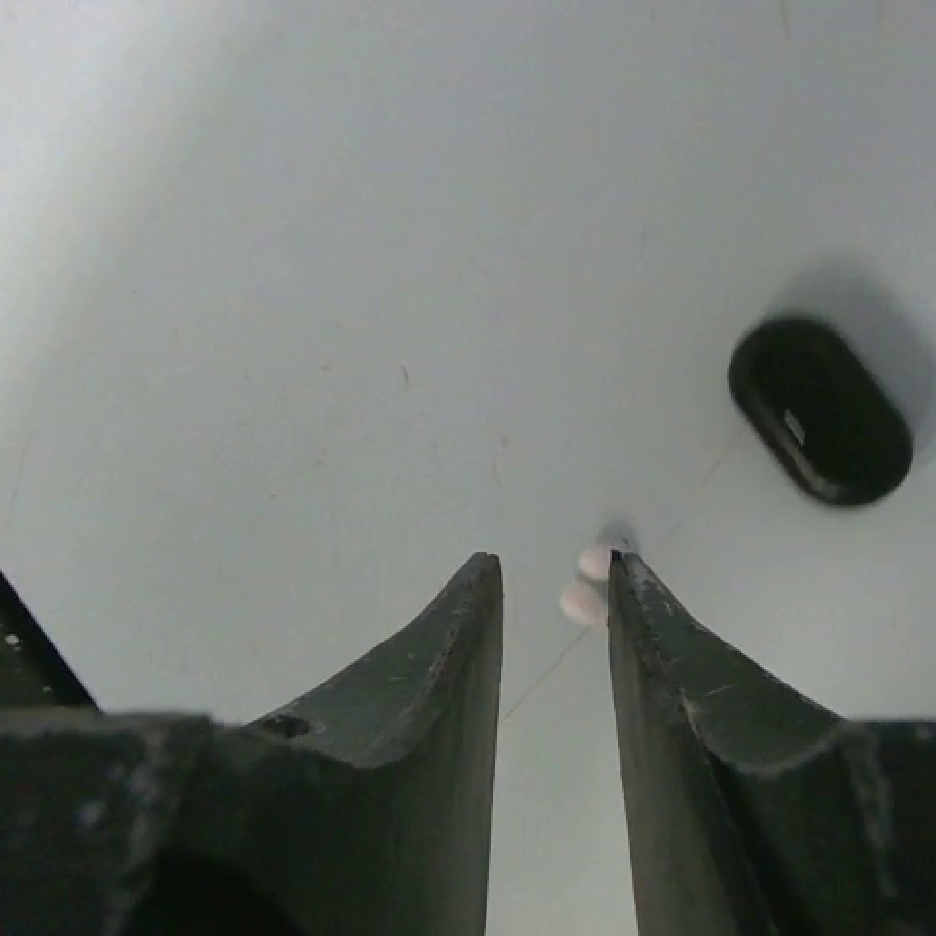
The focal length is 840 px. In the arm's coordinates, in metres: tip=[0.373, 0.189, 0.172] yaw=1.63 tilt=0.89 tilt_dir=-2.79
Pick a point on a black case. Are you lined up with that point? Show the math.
Black case: at (818, 410)
Where the gripper would land if it went straight down: (707, 502)
Gap right in the image ≈ 0.038 m
Gap up in the image ≈ 0.031 m
Image right, in the arm's axes = (cos(yaw), sin(yaw)) = (cos(1.63), sin(1.63)) = (-0.059, 0.998)
Image up, in the arm's axes = (-sin(yaw), cos(yaw)) = (-0.998, -0.059)
Move = gap right × image right + gap up × image up = 0.038 × (-0.059, 0.998) + 0.031 × (-0.998, -0.059) = (-0.033, 0.036) m
New position = tip + move = (0.373, 0.189) + (-0.033, 0.036) = (0.340, 0.225) m
Distance to move = √((-0.033)² + 0.036²) = 0.049 m
Lined up (within 0.02 m)? 0.049 ≥ 0.02, so no
